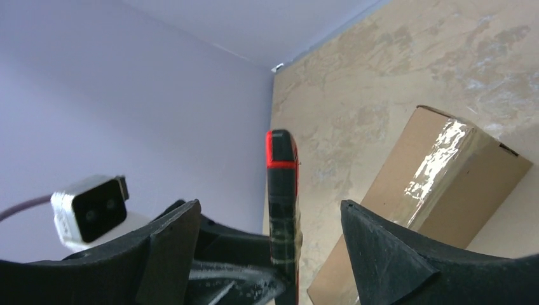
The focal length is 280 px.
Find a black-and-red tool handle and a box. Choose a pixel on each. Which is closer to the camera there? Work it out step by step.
Black-and-red tool handle: at (281, 149), depth ≈ 15.6 cm
Box: at (452, 173), depth ≈ 24.6 cm
Depths: 15.6 < 24.6
Answer: black-and-red tool handle
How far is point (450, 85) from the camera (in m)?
0.431
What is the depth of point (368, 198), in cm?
30.2
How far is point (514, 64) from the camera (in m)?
0.368
